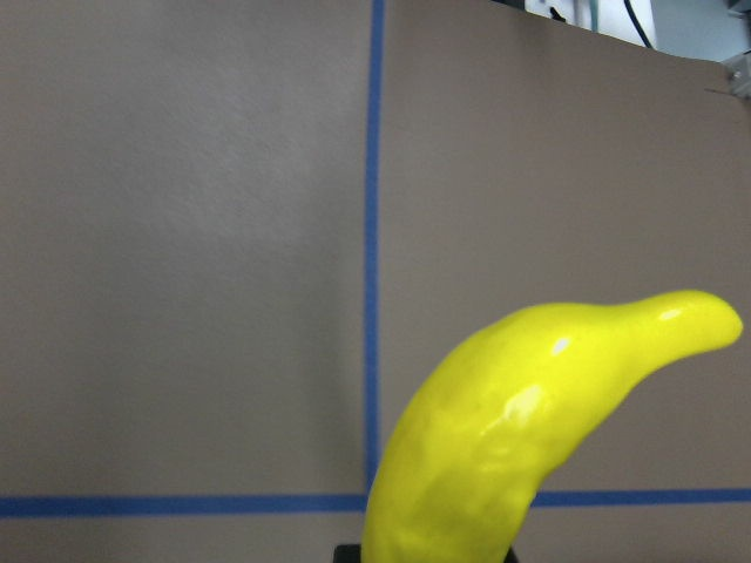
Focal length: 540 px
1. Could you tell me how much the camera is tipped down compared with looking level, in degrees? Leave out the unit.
68
